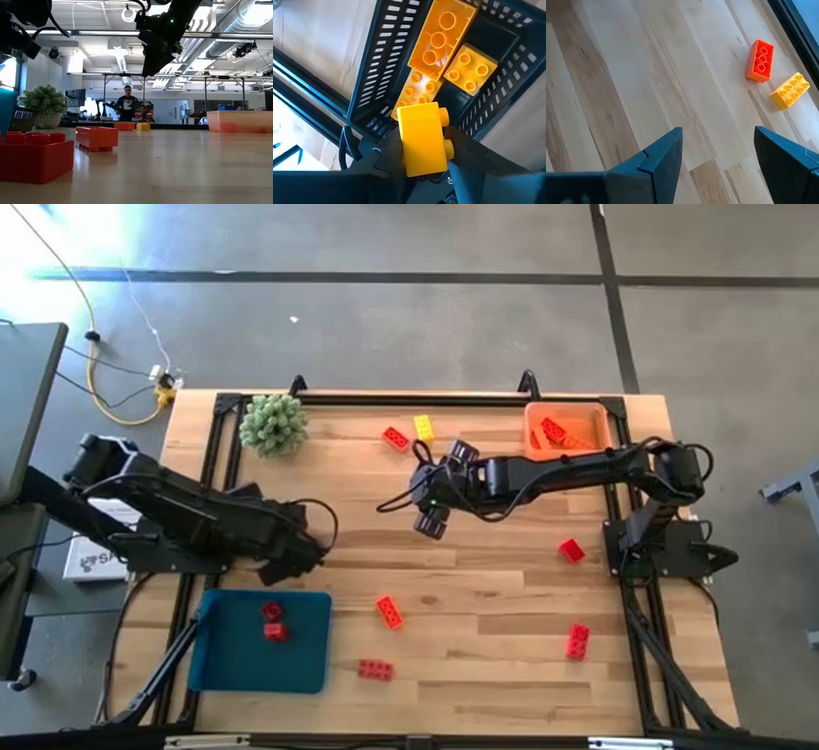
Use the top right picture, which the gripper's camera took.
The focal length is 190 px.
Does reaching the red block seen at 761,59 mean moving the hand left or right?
Right, I think.

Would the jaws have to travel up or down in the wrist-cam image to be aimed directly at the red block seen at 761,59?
Move up in the image.

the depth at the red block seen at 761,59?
0.306 m or so.

